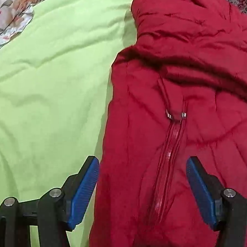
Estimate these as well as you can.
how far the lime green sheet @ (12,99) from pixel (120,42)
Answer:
8in.
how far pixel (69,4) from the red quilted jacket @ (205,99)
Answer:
14in.
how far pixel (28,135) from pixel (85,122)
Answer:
3in.
